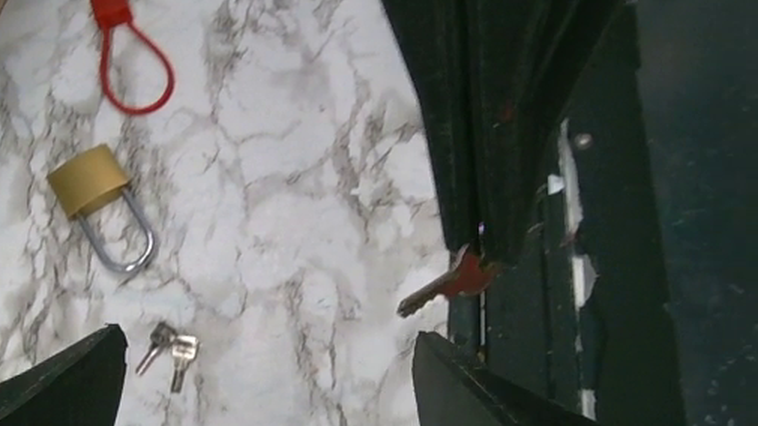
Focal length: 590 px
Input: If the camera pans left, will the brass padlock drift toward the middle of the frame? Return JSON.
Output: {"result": "yes"}
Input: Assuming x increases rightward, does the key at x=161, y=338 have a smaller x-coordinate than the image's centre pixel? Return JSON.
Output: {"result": "yes"}
